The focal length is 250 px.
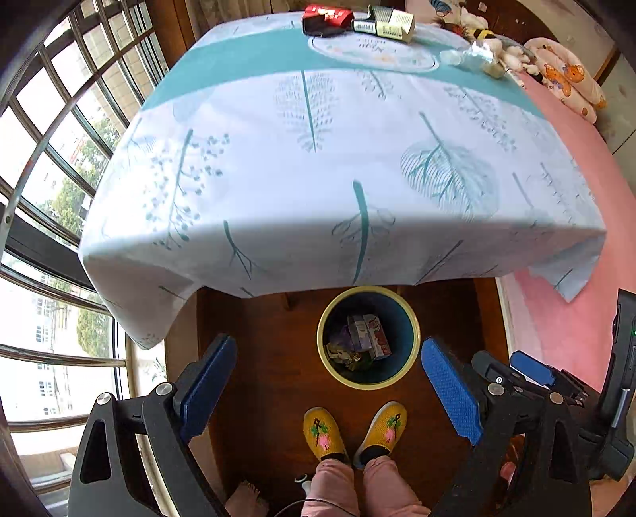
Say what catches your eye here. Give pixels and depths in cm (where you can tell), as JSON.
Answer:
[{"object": "round bin", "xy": [413, 350], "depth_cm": 52.3}, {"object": "white tablecloth", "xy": [318, 158], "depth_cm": 17.2}, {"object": "grey carton", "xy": [359, 330], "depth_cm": 67.4}, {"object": "white-and-black box", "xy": [392, 22]}, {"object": "pink bed", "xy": [613, 192]}, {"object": "red pack", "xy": [326, 17]}]

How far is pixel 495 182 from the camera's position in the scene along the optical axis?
0.175 meters

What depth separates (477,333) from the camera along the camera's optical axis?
745 millimetres

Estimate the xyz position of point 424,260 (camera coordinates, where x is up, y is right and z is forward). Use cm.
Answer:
(1.1, 9.2, 21.9)

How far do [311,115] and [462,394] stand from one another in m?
0.230

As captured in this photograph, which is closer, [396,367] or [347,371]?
[396,367]

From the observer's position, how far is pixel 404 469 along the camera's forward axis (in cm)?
62.6

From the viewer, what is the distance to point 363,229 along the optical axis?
162 mm

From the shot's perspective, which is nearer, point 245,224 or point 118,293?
point 245,224

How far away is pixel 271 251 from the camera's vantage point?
0.175 metres

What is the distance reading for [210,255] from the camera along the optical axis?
17.3cm

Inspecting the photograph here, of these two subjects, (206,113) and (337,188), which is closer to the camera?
(337,188)

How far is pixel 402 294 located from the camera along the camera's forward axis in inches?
31.60

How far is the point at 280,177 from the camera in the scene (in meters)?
0.166

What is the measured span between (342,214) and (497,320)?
64.1 cm

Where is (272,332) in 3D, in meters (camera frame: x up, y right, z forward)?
(-0.198, -0.182, 0.772)

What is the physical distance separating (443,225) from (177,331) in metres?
0.628

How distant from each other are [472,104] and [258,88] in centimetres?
26.0
